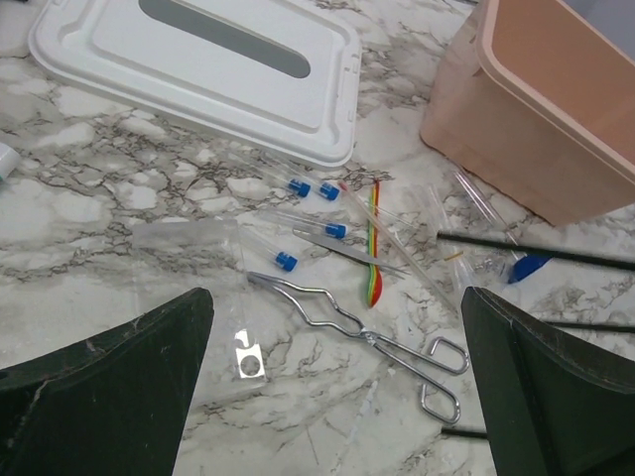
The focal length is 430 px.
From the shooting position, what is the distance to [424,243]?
46.0cm

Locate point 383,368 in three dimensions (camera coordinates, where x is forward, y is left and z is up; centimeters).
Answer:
(38.7, -6.1, -11.9)

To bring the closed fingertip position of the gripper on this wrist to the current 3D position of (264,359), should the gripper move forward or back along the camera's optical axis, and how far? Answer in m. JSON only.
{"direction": "forward", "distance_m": 0.202}

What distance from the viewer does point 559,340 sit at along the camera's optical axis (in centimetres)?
9.1

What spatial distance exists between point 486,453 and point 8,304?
41.0cm

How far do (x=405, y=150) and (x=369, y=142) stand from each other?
0.048 meters

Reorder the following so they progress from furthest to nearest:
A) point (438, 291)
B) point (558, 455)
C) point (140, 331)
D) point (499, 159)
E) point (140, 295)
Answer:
point (499, 159) → point (438, 291) → point (140, 295) → point (140, 331) → point (558, 455)

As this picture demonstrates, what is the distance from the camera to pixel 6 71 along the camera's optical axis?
1.190 feet

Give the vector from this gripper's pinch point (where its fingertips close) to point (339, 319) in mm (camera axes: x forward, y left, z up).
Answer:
(240, -13, -54)

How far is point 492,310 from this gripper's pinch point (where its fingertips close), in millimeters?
53

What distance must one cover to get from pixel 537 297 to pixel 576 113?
0.293 metres

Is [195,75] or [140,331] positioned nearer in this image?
[140,331]

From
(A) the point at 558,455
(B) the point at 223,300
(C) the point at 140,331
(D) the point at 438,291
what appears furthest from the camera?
(D) the point at 438,291

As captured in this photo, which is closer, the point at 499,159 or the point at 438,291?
the point at 438,291

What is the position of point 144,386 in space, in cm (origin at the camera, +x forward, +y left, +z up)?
(10.4, 4.0, -3.5)

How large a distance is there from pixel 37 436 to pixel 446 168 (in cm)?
50.7

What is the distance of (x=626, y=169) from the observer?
0.414 metres

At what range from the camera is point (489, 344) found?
0.117m

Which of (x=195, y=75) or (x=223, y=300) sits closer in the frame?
(x=223, y=300)

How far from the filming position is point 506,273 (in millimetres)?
492

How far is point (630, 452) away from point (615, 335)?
593 mm

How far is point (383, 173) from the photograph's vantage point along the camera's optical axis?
0.476 m

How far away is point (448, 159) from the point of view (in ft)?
1.726

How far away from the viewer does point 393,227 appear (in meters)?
0.452

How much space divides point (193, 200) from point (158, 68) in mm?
126

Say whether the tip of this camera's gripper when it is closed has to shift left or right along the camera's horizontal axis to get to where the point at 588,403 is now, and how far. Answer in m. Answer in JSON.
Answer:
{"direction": "right", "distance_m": 0.038}

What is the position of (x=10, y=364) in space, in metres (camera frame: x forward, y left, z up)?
(0.292, 0.195, -0.081)
